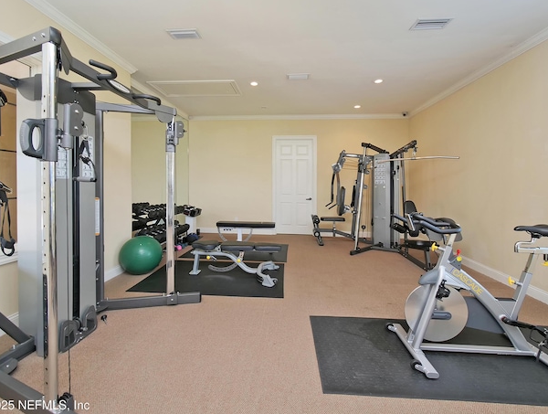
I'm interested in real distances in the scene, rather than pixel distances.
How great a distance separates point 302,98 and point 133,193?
3.74 meters

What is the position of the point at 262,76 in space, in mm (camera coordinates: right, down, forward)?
(-161, -1836, 3642)

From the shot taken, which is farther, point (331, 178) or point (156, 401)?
point (331, 178)

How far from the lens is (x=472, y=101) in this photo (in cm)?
365

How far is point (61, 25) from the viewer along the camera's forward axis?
2.36 meters

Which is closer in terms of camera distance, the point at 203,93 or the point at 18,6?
the point at 18,6

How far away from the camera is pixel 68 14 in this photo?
229 centimetres

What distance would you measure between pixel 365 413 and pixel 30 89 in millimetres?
2557

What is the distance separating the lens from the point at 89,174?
78.5 inches

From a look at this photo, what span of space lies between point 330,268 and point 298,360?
2.07 m

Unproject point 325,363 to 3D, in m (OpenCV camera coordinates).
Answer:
(0.33, 1.00, 1.69)

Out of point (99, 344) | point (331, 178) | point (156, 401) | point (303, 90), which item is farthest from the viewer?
point (331, 178)

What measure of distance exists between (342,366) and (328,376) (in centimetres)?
15

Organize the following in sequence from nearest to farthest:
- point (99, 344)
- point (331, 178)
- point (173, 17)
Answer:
point (99, 344) → point (173, 17) → point (331, 178)

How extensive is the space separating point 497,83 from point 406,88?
1.16 meters

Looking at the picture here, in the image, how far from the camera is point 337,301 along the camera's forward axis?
103 inches

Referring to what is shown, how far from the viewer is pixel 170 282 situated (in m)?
2.43

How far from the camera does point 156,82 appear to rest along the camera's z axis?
386 cm

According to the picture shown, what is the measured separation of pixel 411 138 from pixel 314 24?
13.2 feet

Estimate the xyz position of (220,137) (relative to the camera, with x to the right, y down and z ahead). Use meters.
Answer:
(-1.24, -1.61, 6.00)

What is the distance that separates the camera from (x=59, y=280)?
1.65 meters

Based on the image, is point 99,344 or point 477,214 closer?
point 99,344

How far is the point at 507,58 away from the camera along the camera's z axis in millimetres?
3039
